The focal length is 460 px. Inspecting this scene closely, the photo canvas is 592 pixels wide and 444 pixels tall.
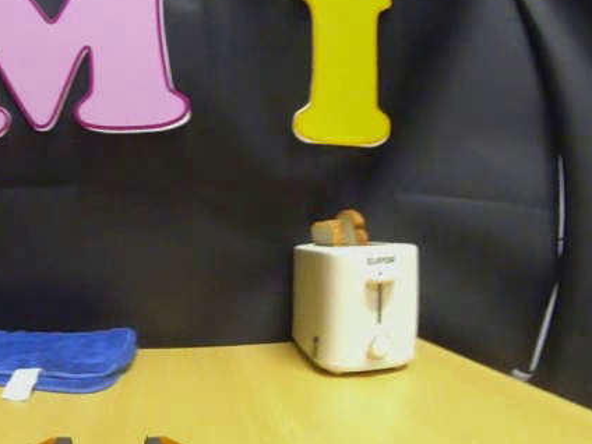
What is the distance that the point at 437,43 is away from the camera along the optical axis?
2.176 feet

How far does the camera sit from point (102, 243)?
60.1 centimetres

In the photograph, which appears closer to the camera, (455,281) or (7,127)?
(7,127)

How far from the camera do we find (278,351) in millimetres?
664

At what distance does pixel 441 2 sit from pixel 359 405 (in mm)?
683

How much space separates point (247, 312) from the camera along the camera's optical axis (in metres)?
0.698

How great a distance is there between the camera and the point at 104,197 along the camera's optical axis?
0.588m

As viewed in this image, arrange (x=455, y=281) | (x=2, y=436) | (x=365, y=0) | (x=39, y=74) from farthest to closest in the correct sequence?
(x=455, y=281), (x=365, y=0), (x=39, y=74), (x=2, y=436)

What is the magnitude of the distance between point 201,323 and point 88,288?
0.189m

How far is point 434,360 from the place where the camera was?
1.871 feet

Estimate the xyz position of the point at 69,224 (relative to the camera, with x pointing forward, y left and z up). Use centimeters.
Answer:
(57.8, 32.0, -0.1)

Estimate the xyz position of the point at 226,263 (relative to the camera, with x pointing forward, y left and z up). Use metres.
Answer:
(0.672, 0.104, -0.071)

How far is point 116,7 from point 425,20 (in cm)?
48.1

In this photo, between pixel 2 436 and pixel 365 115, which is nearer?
pixel 2 436

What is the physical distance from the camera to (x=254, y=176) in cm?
65.5

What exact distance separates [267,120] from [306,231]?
199mm

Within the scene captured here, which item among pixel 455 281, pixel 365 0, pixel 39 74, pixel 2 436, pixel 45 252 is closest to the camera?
pixel 2 436

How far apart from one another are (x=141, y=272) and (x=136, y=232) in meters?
0.071

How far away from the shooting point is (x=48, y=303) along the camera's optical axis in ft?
1.935

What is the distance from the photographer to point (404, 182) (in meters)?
0.706

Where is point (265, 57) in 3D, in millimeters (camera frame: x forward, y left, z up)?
(615, 26, 266)

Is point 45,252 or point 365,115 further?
point 365,115

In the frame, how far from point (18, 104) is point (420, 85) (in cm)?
60.4
